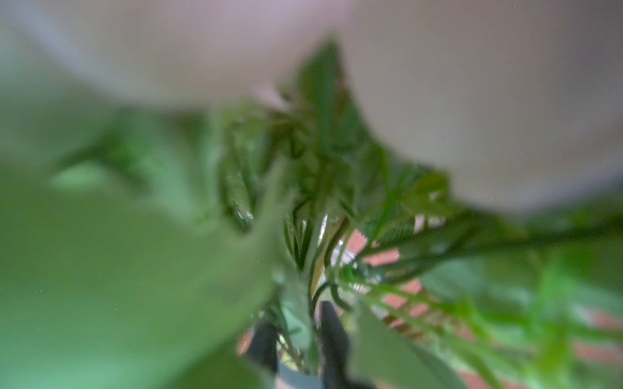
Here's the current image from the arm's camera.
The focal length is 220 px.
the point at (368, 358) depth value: 64 millimeters
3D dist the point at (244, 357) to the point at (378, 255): 79 millimeters
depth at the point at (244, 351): 71 millimeters
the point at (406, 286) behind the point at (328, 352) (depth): 35 millimeters
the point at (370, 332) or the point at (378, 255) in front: the point at (370, 332)
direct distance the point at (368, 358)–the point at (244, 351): 39 millimeters
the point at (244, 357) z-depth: 65 millimeters
